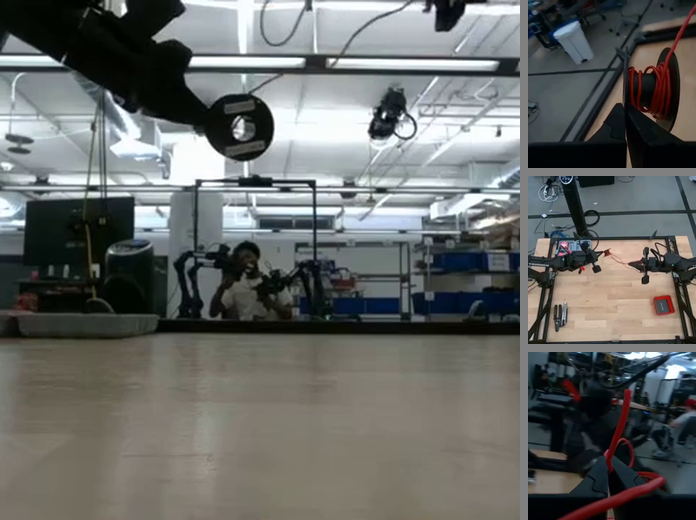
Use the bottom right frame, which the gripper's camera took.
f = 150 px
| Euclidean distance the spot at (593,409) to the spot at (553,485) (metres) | 0.36 |
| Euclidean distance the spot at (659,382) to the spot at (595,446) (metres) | 4.76 |
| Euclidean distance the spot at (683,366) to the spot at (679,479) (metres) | 3.50 |
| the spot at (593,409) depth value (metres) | 0.34 |
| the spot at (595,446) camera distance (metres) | 0.34 |
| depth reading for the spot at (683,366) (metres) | 4.62 |
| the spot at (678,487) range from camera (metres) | 2.37 |
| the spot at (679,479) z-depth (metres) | 2.62 |
